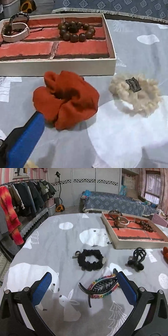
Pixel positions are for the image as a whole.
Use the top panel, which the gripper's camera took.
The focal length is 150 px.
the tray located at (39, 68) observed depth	25.3 cm
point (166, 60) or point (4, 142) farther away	point (166, 60)
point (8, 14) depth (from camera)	238.9 cm
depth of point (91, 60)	24.2 cm
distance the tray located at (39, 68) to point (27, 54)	9.0 cm
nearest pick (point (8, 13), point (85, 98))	point (85, 98)
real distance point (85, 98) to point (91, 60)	9.1 cm
